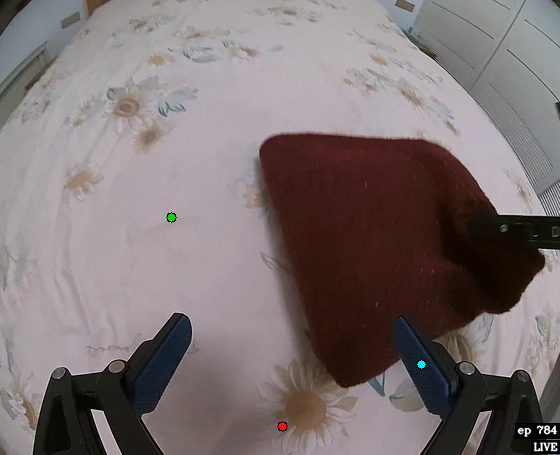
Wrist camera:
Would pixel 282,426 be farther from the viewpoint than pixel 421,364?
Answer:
Yep.
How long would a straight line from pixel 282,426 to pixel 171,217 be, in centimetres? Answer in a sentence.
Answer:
A straight line from pixel 282,426 to pixel 171,217 would be 22.5 centimeters long.
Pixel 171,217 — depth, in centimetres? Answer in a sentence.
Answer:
The estimated depth of pixel 171,217 from the camera is 22.7 centimeters.
